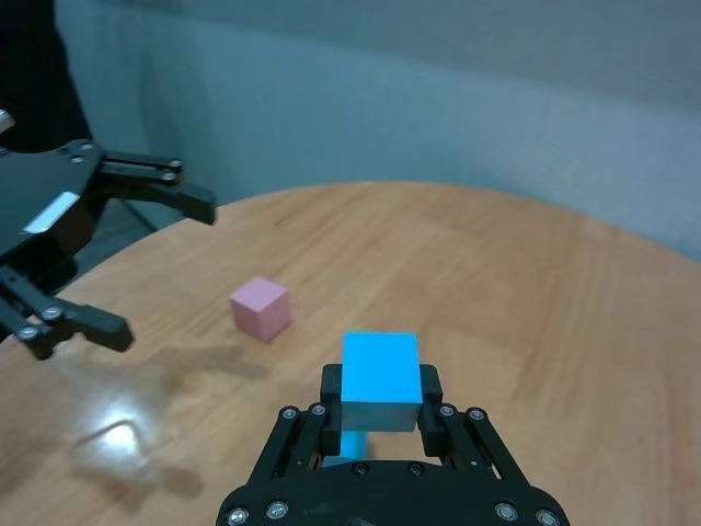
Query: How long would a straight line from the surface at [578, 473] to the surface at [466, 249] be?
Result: I'd say 220 millimetres.
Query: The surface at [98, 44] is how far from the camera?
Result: Its depth is about 1423 millimetres.
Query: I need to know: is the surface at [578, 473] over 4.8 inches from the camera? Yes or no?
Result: Yes
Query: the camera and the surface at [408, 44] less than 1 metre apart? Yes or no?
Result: Yes
